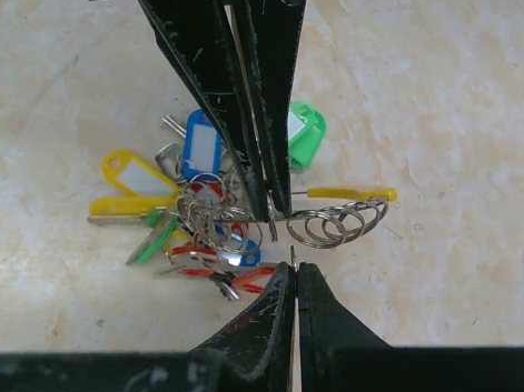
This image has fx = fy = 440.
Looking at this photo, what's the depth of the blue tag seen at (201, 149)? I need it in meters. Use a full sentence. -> The camera sees the blue tag seen at (201, 149) at a depth of 0.267 meters.
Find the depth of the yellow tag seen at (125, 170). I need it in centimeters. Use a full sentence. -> The estimated depth of the yellow tag seen at (125, 170) from the camera is 25.1 centimeters.
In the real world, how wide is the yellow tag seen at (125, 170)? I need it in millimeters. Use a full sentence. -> From the image, the width of the yellow tag seen at (125, 170) is estimated at 21 millimeters.
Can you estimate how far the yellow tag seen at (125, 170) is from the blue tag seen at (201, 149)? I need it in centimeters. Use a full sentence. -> Measured in 3D, the distance from the blue tag seen at (201, 149) to the yellow tag seen at (125, 170) is 4.6 centimeters.
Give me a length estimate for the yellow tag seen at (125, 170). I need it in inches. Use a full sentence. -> Based on the photo, the length of the yellow tag seen at (125, 170) is estimated at 1.4 inches.
